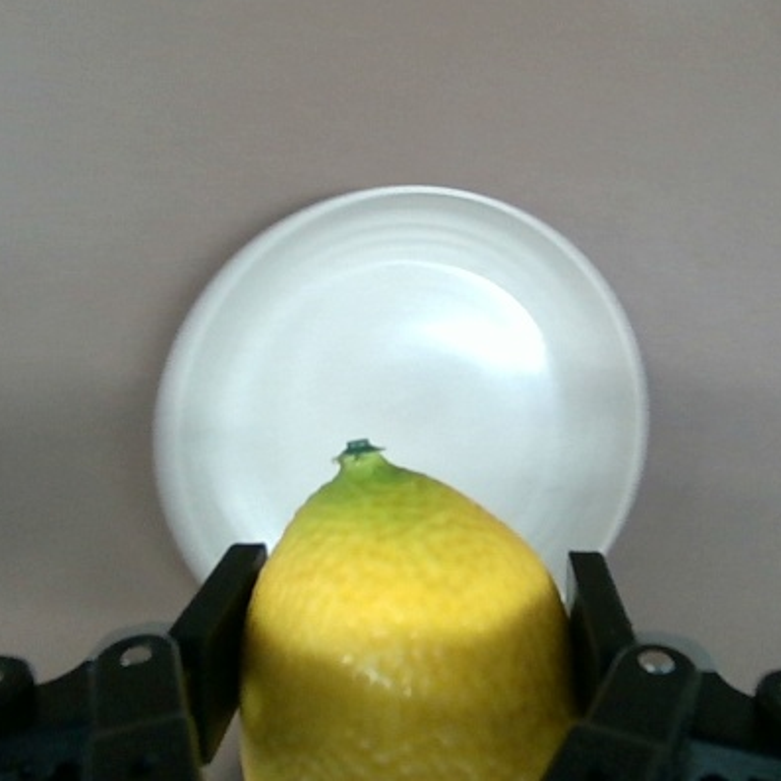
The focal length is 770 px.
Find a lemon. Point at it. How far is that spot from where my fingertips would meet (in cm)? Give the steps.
Where the fingertips would meet: pixel (416, 605), depth ≈ 16.4 cm
Lemon: pixel (408, 622), depth ≈ 11.7 cm
Forward = object depth − fingertip depth = 11.7 − 16.4 = -4.7 cm
Right of the fingertips ≈ 0.2 cm
Down from the fingertips ≈ -1.5 cm
Straight-line distance = √(forward² + right² + down²) = √((-4.7)² + 0.2² + (-1.5)²) = 4.9 cm
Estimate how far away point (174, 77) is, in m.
0.296
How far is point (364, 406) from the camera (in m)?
0.312
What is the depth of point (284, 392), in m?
0.304
